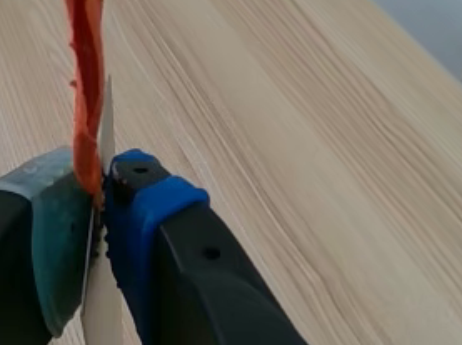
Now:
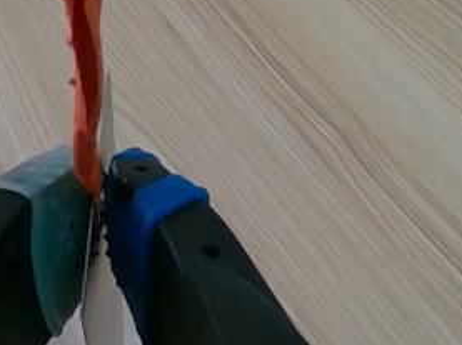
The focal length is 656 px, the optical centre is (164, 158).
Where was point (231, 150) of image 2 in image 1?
hidden
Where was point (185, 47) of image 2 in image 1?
[197, 179]
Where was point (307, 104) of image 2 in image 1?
[296, 246]
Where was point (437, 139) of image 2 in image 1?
[400, 292]
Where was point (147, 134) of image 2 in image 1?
hidden
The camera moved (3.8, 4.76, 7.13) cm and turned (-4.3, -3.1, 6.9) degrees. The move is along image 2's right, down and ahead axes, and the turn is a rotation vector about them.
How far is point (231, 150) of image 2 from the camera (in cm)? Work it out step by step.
Match in image 1: hidden, so can't triangulate
Depth by eye ≈ 38.2 cm
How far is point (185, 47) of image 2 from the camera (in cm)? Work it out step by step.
Match in image 1: (197, 179)
Lens distortion: small
Without the rotation = (197, 179) rotated by (4.3, 3.1, -6.9) degrees = (232, 124)
Disparity in y = 124 - 47 = 77 px
Pixels from centre = 124 - 158 = -34 px
Depth = (focal length × move down - pixels from centre × move ahead) / disparity = (656 × 4.76 - (-34) × 7.13) / 77 = (3122.56 - (-242.42)) / 77 = 3364.98 / 77 = 43.7 cm
